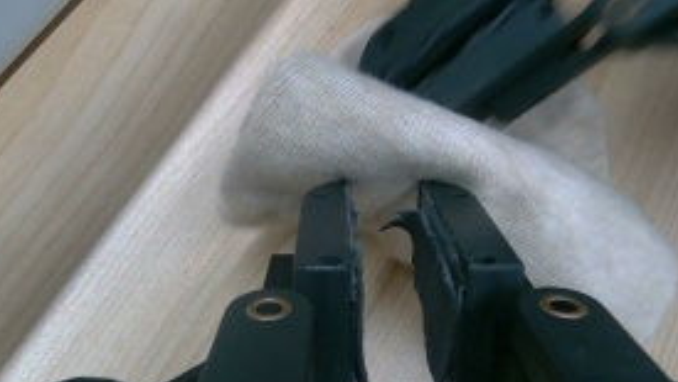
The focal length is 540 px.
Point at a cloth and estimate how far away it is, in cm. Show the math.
Location: (334, 129)
Endpoints: (250, 109), (652, 226)
Apparent size = √((652 - 250)² + (226 - 109)²) = 419 px
Physical size ≈ 7.0 cm
Distance = focal length · physical size / apparent size = 540 · 7.0 / 419 = 9.0 cm
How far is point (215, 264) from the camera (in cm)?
13.1
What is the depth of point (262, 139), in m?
0.087
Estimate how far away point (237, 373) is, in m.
0.060
